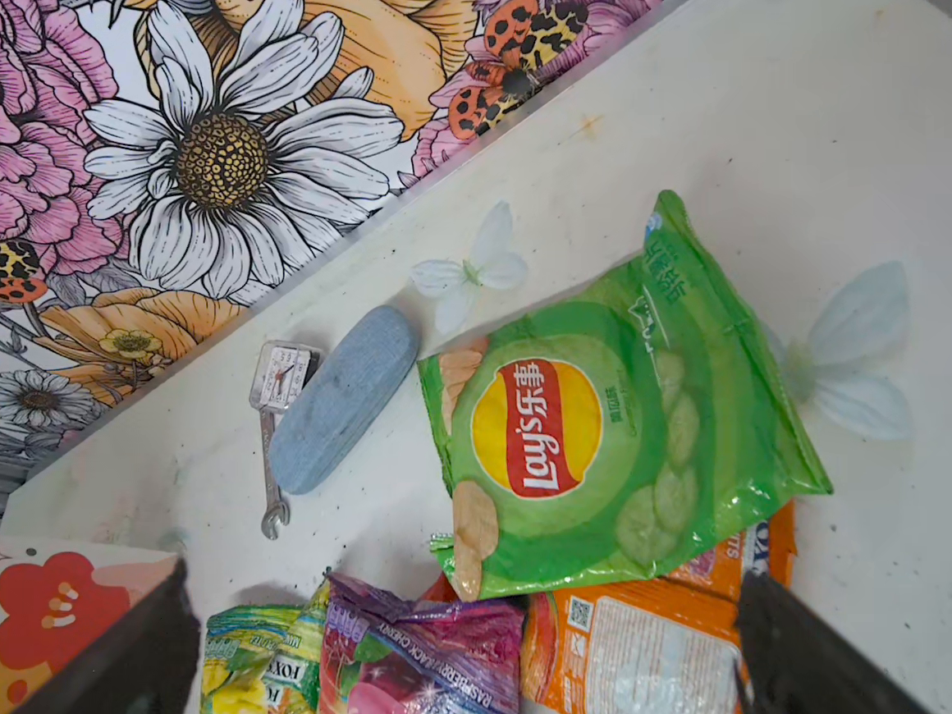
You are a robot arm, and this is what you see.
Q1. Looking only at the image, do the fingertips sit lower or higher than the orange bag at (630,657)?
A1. Higher

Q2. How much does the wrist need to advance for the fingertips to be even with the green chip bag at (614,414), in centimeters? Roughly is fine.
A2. Roughly 18 cm

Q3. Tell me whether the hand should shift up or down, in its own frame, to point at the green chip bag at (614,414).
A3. Down

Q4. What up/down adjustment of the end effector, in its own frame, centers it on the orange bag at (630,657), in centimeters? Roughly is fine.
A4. Down 16 cm

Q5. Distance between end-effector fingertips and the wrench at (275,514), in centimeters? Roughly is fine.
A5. Roughly 41 cm

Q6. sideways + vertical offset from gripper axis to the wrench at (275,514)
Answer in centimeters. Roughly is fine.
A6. Left 15 cm; down 27 cm

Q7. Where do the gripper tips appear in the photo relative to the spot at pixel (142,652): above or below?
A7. Above

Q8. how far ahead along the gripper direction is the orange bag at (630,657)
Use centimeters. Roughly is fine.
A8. Roughly 9 cm

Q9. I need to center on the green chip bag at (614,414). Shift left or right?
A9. Right

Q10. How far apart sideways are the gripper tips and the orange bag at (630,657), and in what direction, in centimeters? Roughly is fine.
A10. Right 8 cm

